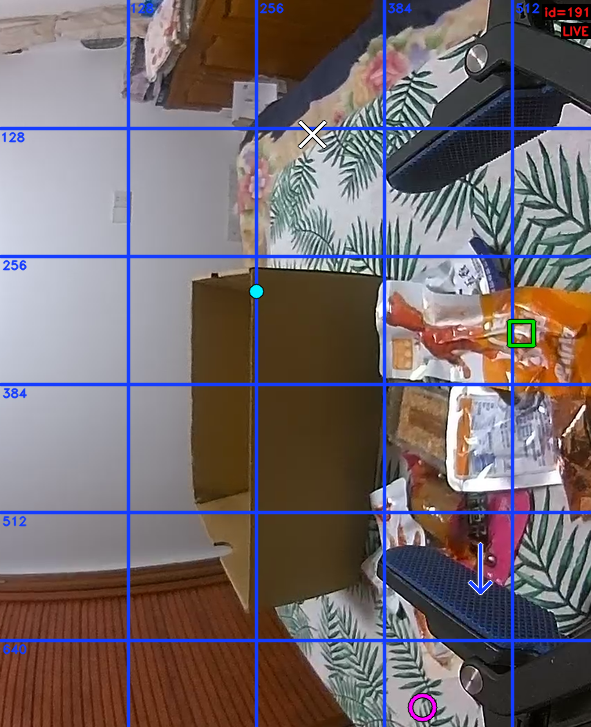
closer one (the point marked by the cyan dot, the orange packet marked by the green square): the orange packet marked by the green square
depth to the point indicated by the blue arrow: 3.2 inches
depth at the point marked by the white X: 38.3 inches
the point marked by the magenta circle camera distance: 11.1 inches
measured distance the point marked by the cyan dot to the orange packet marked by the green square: 7.1 inches
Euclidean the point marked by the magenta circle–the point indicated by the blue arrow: 13.3 inches
